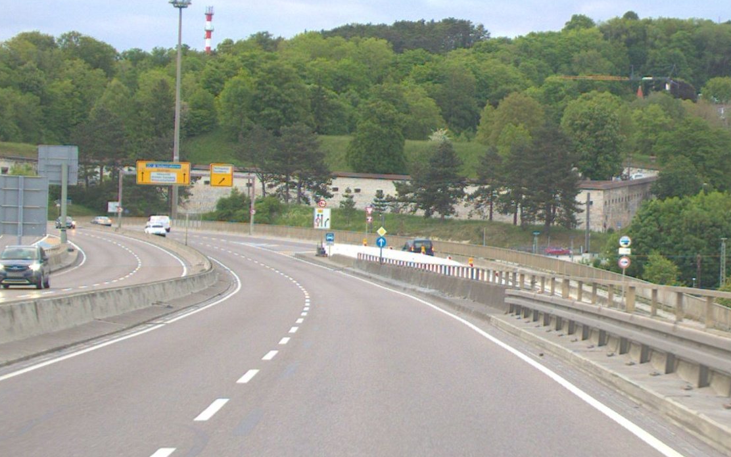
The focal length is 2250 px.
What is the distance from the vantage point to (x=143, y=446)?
1791 cm

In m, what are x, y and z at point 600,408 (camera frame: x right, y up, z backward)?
(2.36, -1.79, -22.53)

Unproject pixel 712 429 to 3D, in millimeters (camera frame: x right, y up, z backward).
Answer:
(2938, -1688, -18982)

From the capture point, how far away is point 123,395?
79.4 ft

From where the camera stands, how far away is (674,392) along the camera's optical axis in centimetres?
2218

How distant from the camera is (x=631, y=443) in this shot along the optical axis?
60.3 feet

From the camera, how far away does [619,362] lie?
93.2 feet

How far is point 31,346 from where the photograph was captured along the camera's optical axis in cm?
3340

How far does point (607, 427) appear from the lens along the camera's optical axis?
20.0m

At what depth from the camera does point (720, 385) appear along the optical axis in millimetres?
22351

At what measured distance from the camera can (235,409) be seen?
2202cm
